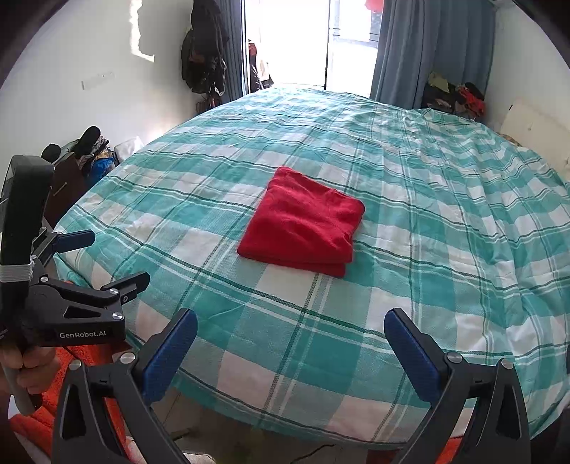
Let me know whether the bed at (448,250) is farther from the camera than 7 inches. yep
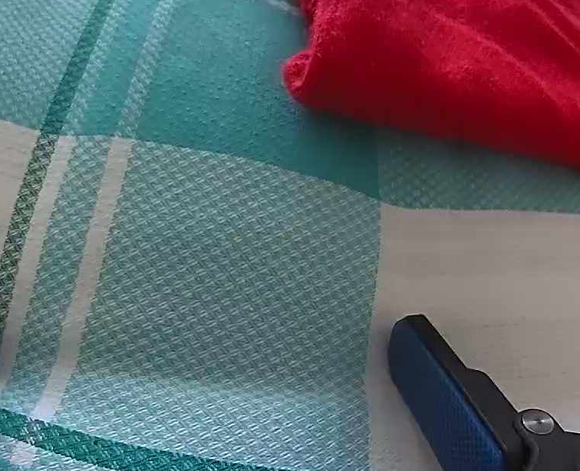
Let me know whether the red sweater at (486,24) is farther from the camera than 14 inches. nope
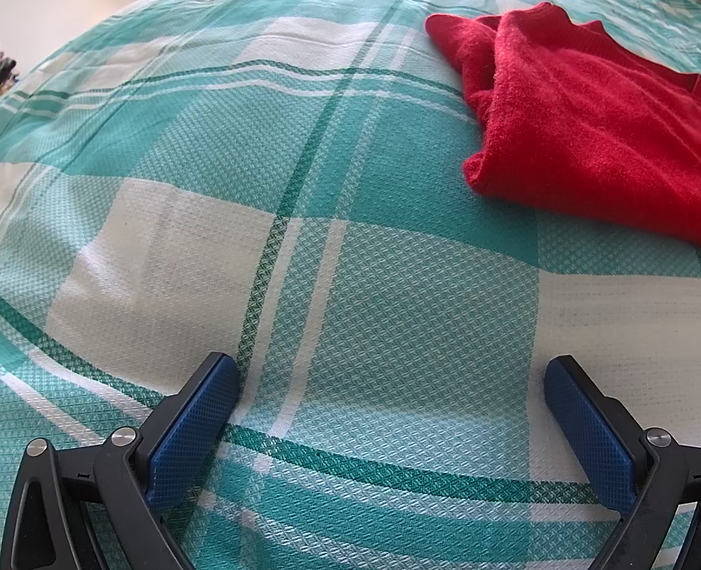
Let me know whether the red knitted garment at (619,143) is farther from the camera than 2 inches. yep
